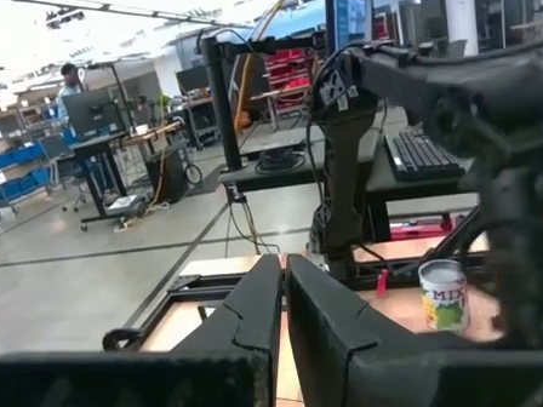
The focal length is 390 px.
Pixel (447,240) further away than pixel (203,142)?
no
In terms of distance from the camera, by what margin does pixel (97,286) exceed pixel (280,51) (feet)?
About 6.1 feet further away.
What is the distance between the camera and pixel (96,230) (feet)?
Approximately 14.6 feet.
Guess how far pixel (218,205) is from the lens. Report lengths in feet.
Close to 14.1 feet.
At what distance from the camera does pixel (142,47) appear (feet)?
Its depth is about 17.8 feet.
